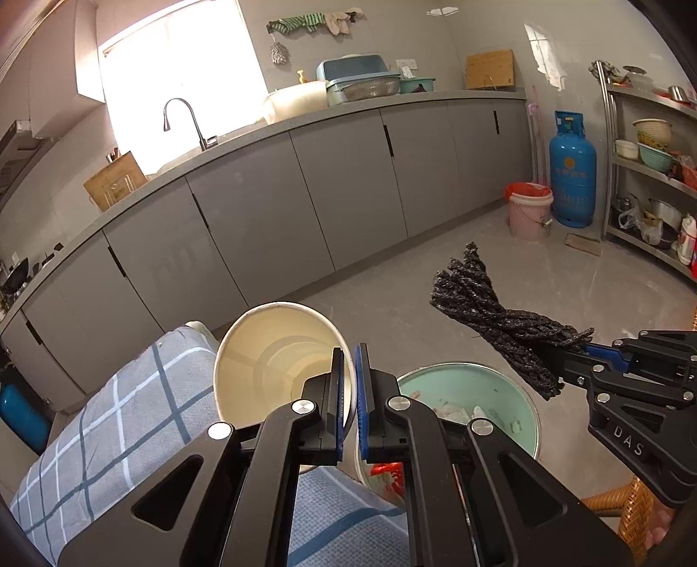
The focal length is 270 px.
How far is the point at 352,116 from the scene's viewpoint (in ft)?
3.09

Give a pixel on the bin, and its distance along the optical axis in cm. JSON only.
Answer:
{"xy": [518, 393], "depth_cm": 26.2}

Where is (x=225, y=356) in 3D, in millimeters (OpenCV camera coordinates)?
(-59, 34, 121)

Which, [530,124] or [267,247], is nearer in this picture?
[267,247]

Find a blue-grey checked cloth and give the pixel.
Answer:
(130, 428)

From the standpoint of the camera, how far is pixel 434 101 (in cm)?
102.5

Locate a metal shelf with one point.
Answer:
(653,175)

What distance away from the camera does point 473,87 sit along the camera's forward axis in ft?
4.74

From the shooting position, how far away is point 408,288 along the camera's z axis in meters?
1.12

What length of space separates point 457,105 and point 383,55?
0.73 metres

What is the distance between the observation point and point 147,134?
102.0 cm

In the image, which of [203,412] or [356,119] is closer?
[203,412]

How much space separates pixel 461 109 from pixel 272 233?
45.18 inches

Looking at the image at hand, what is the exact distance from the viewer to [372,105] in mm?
937

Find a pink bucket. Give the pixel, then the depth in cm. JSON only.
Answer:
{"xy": [529, 214], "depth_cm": 104.2}

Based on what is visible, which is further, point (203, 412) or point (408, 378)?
point (408, 378)

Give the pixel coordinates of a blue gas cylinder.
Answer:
[571,170]

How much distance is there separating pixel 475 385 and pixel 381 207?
98.8cm

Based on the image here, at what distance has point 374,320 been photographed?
1026 millimetres

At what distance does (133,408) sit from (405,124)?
4.310 feet

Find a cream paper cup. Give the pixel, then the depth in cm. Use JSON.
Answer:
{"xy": [270, 358], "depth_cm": 13.1}

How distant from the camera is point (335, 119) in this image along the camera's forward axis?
3.026 ft

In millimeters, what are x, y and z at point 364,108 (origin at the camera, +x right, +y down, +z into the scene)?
(80, -731, 934)
